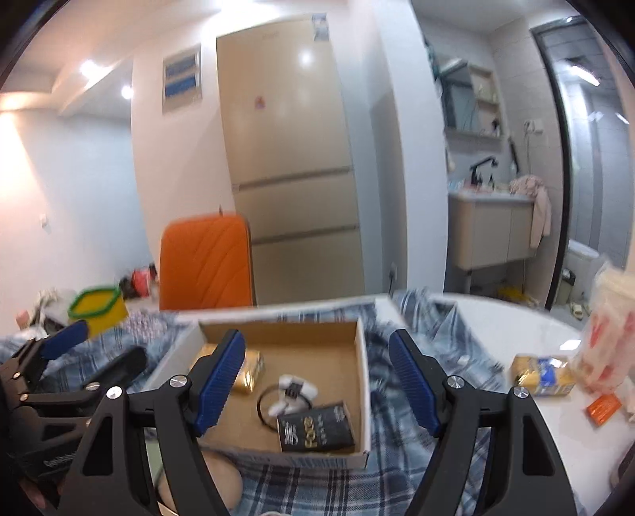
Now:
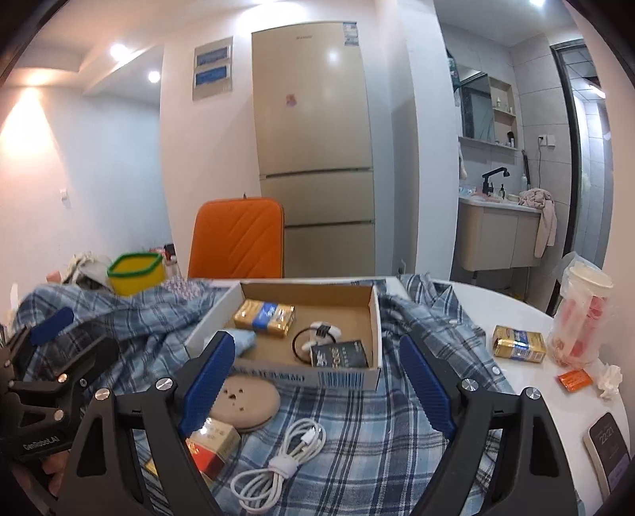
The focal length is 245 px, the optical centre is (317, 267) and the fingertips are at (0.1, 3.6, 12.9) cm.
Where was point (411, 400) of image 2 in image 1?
[411, 480]
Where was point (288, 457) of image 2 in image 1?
out of view
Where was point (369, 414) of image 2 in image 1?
[356, 501]
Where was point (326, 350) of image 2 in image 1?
[297, 421]
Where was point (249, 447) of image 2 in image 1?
out of view
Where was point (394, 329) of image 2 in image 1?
[387, 376]
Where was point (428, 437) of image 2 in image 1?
out of view
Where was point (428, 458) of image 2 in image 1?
out of view
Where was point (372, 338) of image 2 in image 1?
[359, 397]
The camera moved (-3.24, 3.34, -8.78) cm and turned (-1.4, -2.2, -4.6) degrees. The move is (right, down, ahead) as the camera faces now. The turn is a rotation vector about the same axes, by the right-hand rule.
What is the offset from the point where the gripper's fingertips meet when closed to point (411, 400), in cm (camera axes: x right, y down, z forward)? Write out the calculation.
In image 1: (411, 480)
Lens distortion: too large to triangulate
Depth ≈ 21.6 cm
Right of the camera ≈ 9.9 cm
Down from the camera ≈ 14.0 cm
Offset = (right, down, depth) − fingertips = (9.9, 14.0, 21.6) − (0.1, 3.6, 12.9) = (9.8, 10.4, 8.7) cm
Between the fingers? no
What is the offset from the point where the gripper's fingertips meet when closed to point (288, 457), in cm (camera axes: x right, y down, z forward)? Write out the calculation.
In image 1: out of view, so can't triangulate
Depth ≈ 15.8 cm
Right of the camera ≈ -2.4 cm
Down from the camera ≈ 15.9 cm
Offset = (right, down, depth) − fingertips = (-2.4, 15.9, 15.8) − (0.1, 3.6, 12.9) = (-2.5, 12.3, 2.9) cm
Between the fingers? no
